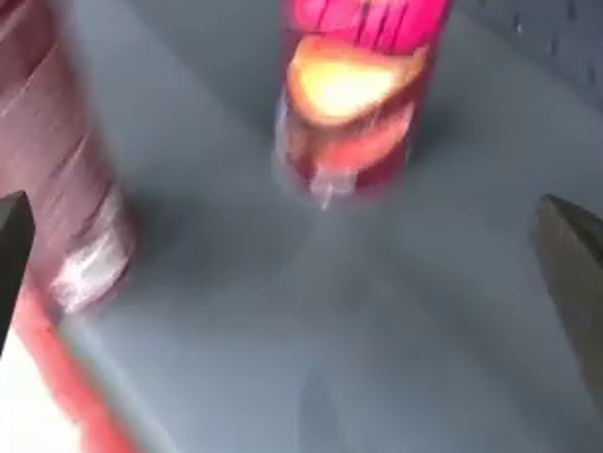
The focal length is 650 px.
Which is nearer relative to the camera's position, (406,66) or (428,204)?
(406,66)

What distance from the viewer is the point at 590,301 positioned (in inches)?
4.17

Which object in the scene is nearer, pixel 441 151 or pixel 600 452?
pixel 600 452

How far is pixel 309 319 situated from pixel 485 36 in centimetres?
20.9

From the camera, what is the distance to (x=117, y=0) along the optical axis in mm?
405

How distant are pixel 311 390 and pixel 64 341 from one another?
4.54 inches

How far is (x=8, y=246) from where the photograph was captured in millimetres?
106

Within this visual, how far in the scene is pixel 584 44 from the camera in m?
0.37

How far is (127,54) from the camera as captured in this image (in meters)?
0.38

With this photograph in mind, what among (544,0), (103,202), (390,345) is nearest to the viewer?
(103,202)

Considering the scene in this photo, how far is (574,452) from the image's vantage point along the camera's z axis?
28.5 cm

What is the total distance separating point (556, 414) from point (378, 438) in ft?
0.25

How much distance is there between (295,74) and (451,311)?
13.1cm

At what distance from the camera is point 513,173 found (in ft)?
1.16

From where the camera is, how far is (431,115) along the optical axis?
1.213 feet

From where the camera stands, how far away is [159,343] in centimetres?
29.5

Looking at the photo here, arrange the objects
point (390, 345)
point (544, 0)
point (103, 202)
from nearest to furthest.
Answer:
point (103, 202) → point (390, 345) → point (544, 0)

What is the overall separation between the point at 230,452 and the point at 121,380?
0.06m

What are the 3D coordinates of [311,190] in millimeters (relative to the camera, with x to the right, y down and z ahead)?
(4, -18, 341)

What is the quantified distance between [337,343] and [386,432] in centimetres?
4.4

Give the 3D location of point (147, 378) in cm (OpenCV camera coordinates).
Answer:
(-6.9, 6.8, 28.6)

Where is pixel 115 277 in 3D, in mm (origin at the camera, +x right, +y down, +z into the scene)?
(-86, 24, 298)

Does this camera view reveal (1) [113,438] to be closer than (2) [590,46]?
Yes
